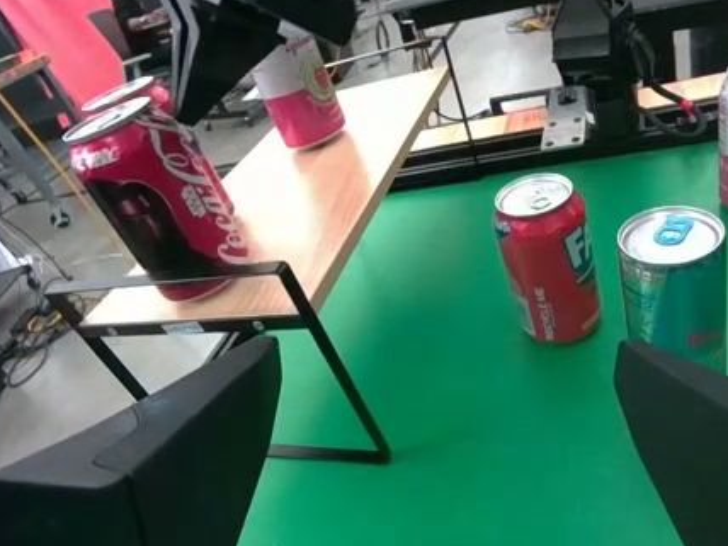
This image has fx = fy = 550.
Could you tell me whether the cola can seen at <147, 177> would fit into a gap 4in wide?
A. No
B. Yes
Answer:
B. Yes
What's your best estimate of how long the cola can seen at <147, 177> is?
A. 4.4in
B. 8.8in
C. 2.2in
Answer:
A. 4.4in
Can you see whether the pink-red can seen at <295, 82> or the cola can seen at <147, 177> is farther from the camera?
A. the cola can
B. the pink-red can
Answer:
B. the pink-red can
What is the distance between the cola can seen at <147, 177> and the pink-red can seen at <295, 82>, measured point to point?
A. 57.0in
B. 8.7in
C. 16.2in
D. 30.4in
Answer:
B. 8.7in
